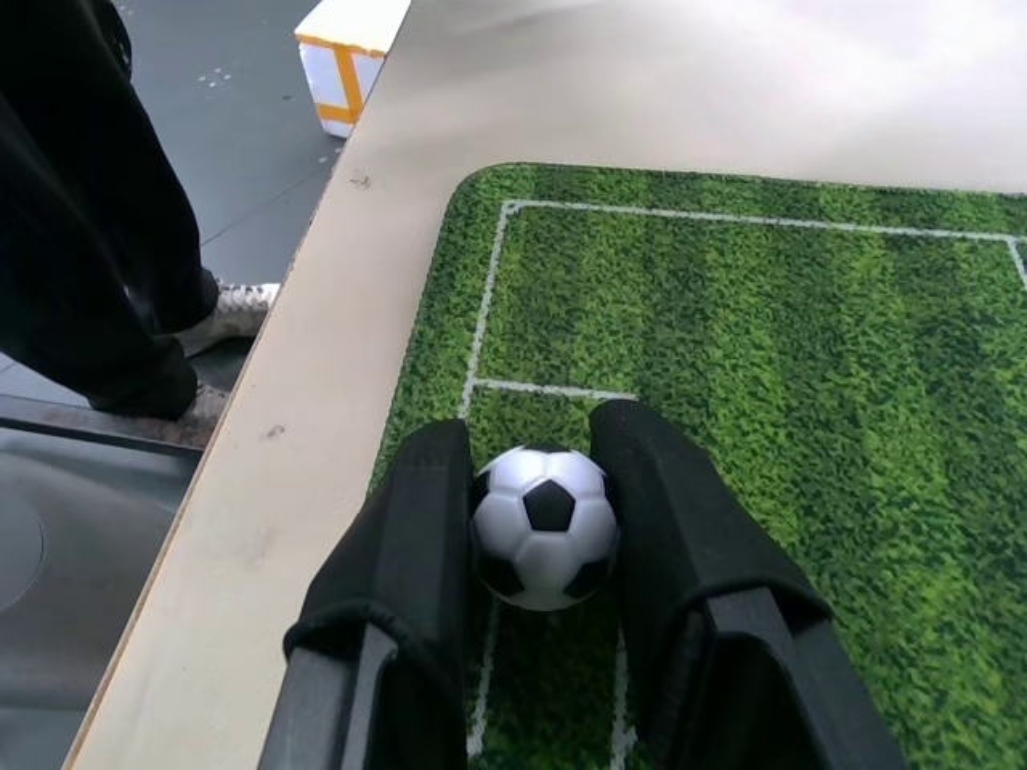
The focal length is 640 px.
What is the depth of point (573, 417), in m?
0.112
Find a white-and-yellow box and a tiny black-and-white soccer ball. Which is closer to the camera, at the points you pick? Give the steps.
White-and-yellow box: pixel (344, 55), depth: about 98.2 cm
Tiny black-and-white soccer ball: pixel (543, 525), depth: about 7.6 cm
Compare the depths: 7.6 < 98.2
Answer: tiny black-and-white soccer ball
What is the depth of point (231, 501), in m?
0.107
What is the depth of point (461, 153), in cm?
16.1
